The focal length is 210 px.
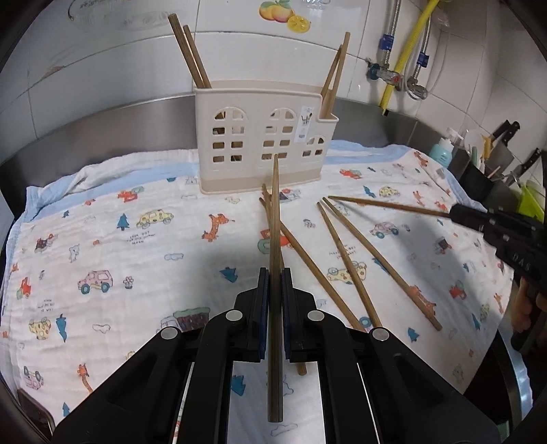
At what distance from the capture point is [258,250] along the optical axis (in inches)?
8.83

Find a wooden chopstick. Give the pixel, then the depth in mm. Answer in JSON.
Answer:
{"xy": [274, 212], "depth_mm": 171}

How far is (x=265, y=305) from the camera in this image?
0.09 metres

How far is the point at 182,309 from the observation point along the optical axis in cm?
16.5

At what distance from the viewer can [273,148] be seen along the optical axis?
0.844ft

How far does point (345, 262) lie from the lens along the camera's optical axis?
226 millimetres

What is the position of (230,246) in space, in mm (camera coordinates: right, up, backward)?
(-49, -28, -222)

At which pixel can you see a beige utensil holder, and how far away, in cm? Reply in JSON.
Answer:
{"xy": [263, 143], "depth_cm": 24.7}

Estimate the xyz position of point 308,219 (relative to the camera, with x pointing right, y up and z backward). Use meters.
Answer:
(0.042, 0.002, -0.269)

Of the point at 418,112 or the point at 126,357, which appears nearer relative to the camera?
the point at 126,357

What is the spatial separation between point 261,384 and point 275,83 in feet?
1.13

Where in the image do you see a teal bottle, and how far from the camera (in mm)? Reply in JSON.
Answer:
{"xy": [441, 150], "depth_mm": 414}

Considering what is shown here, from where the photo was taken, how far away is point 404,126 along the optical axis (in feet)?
1.66

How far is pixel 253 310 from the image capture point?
0.277 ft

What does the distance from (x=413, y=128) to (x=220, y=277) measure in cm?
68.7

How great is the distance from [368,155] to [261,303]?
0.47 metres

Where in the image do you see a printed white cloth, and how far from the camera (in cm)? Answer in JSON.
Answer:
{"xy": [120, 239], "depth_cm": 20.0}

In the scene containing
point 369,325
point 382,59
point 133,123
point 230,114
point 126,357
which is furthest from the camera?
point 382,59

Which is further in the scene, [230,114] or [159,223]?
[159,223]

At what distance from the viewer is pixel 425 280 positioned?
0.22m

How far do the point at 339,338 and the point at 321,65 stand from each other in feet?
1.45
